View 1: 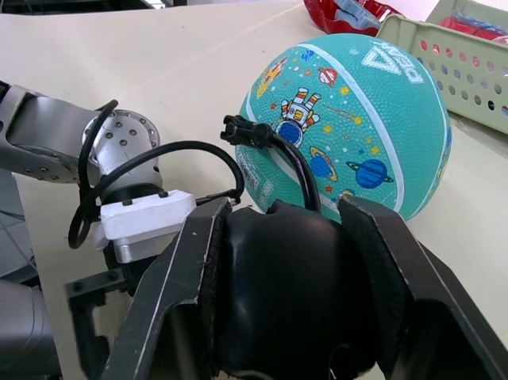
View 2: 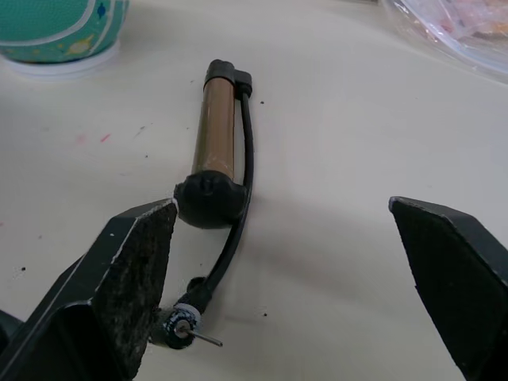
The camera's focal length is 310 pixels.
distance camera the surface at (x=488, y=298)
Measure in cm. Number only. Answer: 6.0
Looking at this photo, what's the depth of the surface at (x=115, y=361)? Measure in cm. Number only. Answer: 6.1
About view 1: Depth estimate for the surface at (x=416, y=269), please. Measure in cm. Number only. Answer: 6.1
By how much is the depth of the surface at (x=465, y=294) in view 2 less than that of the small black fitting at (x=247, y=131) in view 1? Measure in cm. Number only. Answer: 12.3
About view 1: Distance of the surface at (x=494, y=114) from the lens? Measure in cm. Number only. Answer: 44.3
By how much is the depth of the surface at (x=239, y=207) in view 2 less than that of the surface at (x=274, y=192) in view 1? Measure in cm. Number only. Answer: 4.0
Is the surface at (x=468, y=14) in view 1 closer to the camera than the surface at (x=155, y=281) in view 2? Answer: Nope.
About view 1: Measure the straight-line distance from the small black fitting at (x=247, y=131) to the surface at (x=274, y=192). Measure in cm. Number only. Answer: 5.3
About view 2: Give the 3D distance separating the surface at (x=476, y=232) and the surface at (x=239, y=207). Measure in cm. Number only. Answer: 12.8
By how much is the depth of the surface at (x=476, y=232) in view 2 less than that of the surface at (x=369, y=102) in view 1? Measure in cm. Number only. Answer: 12.2
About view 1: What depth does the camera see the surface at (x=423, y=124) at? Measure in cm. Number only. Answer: 20.0
